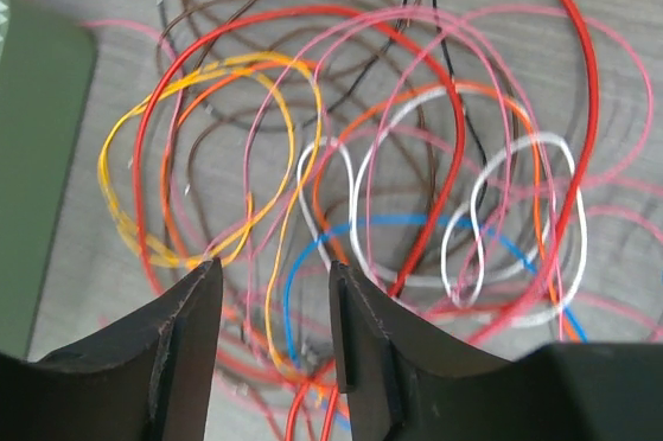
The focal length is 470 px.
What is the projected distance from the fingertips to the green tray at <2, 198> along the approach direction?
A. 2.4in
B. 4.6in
A
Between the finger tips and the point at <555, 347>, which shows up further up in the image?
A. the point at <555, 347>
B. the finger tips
B
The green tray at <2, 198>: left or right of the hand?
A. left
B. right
A
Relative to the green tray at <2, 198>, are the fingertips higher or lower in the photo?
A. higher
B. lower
B
